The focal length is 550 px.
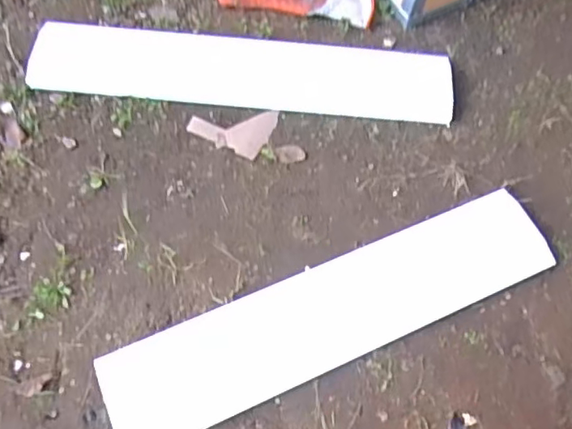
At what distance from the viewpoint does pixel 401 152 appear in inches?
26.02

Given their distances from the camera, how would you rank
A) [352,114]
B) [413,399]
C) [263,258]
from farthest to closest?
[352,114] → [263,258] → [413,399]

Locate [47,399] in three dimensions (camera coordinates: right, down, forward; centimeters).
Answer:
(-22.9, 17.8, 52.6)

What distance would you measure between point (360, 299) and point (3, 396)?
360 millimetres

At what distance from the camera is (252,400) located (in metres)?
0.528

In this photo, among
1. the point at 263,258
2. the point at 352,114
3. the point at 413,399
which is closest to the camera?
the point at 413,399

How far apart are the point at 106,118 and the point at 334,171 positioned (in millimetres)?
288

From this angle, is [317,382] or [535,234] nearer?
[317,382]

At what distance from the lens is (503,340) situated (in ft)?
1.847

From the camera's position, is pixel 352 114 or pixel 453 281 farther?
pixel 352 114

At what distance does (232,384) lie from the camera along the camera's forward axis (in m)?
0.532

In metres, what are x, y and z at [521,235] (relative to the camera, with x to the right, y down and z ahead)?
(0.255, 0.023, 0.595)

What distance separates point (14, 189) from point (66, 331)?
18.6 centimetres

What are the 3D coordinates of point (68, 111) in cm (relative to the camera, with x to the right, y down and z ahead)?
(-26.9, -12.8, 67.9)

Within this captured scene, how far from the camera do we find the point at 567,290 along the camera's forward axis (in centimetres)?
58.8

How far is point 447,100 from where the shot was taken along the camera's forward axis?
0.680m

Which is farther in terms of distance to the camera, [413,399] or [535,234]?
[535,234]

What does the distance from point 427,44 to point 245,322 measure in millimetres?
452

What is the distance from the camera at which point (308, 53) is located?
2.405ft

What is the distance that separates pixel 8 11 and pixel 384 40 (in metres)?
0.511

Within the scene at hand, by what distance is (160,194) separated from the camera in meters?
0.626

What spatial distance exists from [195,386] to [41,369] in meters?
0.154

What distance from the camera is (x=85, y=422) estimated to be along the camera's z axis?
1.699ft
